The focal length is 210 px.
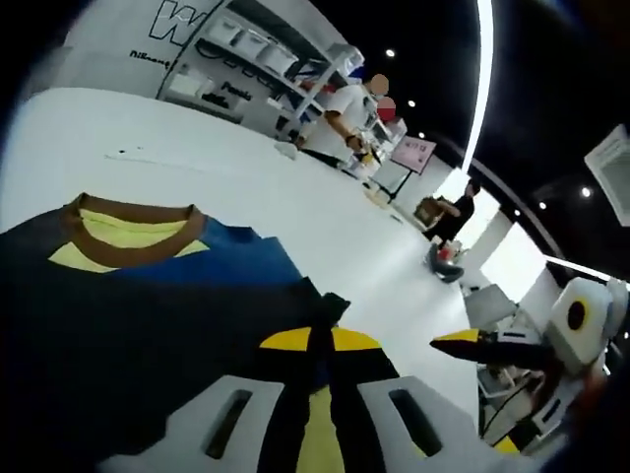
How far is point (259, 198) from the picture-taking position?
316 millimetres

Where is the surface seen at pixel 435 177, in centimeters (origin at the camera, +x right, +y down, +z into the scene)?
(299.3, -151.6, 466.6)

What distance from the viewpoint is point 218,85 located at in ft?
5.712

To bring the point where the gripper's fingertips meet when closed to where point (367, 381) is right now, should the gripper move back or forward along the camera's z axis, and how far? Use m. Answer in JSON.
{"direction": "back", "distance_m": 0.064}

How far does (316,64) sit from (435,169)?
13.171ft

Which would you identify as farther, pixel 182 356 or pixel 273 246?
pixel 273 246

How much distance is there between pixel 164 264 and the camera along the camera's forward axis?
0.393 feet

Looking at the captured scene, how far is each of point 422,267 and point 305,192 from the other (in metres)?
0.434

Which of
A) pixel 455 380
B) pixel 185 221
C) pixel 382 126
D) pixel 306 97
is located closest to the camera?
pixel 185 221

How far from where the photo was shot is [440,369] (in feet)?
0.685

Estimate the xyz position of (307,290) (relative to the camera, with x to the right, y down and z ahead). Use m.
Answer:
(-0.011, 0.047, 0.181)

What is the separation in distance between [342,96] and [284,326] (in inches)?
55.72

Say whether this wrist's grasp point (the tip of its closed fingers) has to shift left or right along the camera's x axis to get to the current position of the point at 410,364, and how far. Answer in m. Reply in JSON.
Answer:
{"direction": "right", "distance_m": 0.107}

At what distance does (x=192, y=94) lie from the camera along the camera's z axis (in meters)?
1.230

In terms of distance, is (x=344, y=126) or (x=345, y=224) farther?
(x=344, y=126)

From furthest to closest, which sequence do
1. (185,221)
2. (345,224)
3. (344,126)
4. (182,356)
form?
(344,126) → (345,224) → (185,221) → (182,356)

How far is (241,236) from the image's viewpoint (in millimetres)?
199

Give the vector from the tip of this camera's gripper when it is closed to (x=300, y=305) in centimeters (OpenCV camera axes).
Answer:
(-1.3, 0.5, 3.8)

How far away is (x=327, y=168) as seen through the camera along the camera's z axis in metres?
1.193

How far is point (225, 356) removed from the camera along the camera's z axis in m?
0.099

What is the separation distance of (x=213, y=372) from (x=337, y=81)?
318.9 cm

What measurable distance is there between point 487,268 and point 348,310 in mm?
5718

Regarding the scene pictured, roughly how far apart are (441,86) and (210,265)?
4.042 meters

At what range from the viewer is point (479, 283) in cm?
410.3

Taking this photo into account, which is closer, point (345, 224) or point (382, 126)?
point (345, 224)

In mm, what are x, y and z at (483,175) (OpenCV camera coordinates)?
(4240, -1566, 4000)

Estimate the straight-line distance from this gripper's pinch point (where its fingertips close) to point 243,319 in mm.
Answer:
49
